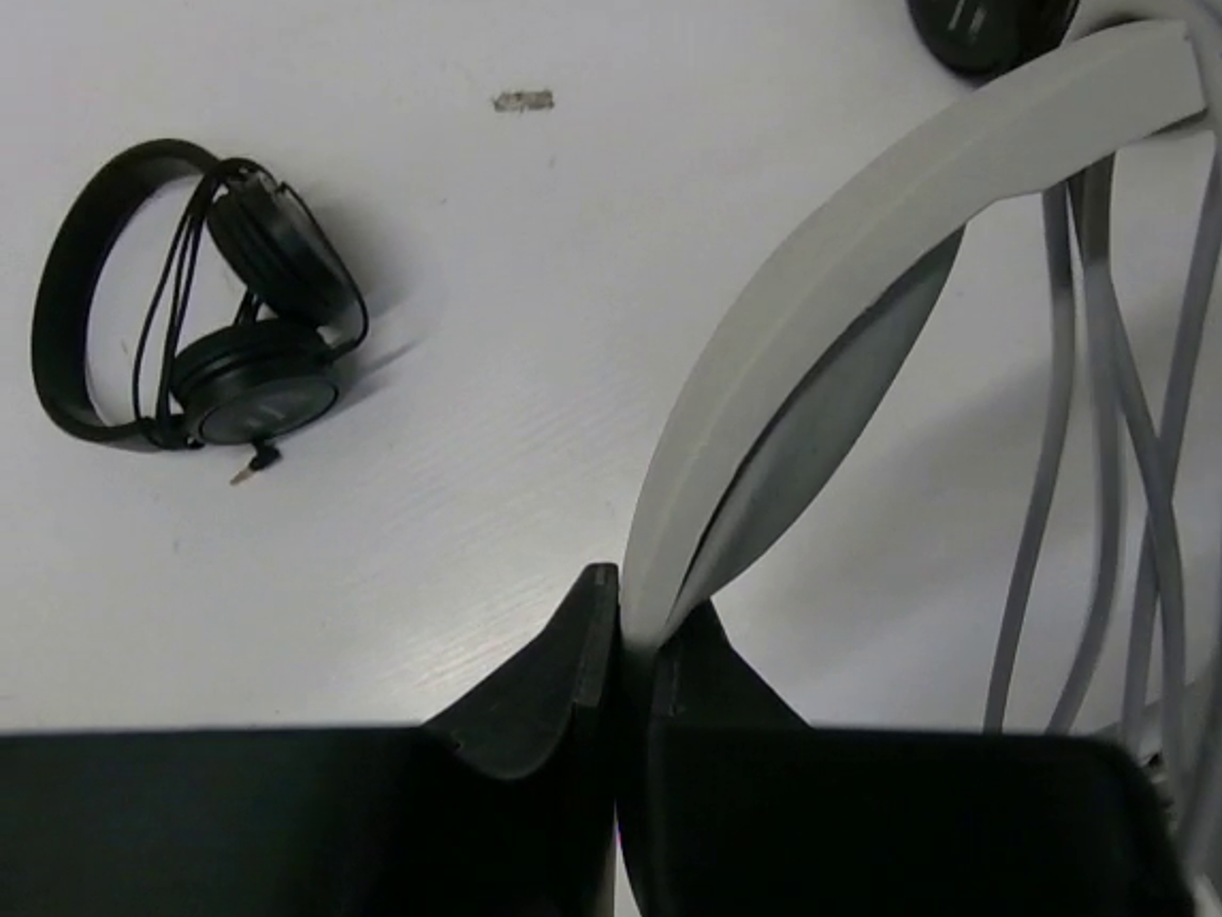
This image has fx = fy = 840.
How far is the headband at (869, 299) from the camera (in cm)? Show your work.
Actual span ≈ 8.3 cm
Endpoints: (627, 546), (1142, 23)
Span in pixels = √((1142 - 627)² + (546 - 23)²) = 734 px
Depth = focal length · actual span / span in pixels = 840 · 8.3 / 734 = 9.5 cm
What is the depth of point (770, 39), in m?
0.399
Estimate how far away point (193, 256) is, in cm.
35.6
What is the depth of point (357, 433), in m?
0.404
